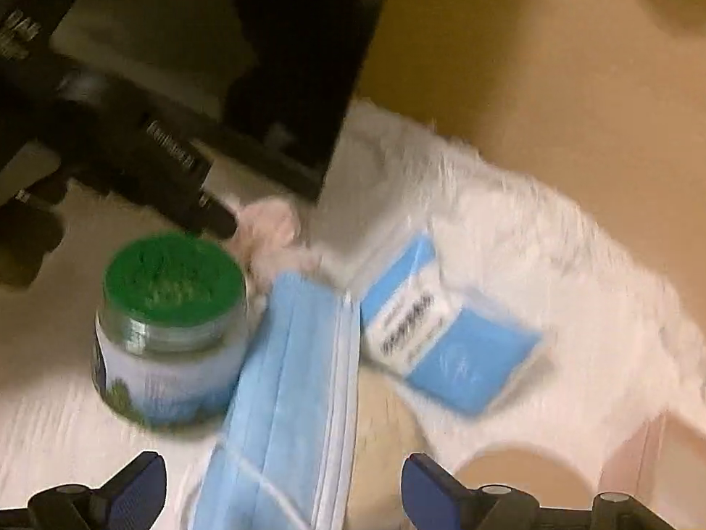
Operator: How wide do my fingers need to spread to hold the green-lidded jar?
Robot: 7cm
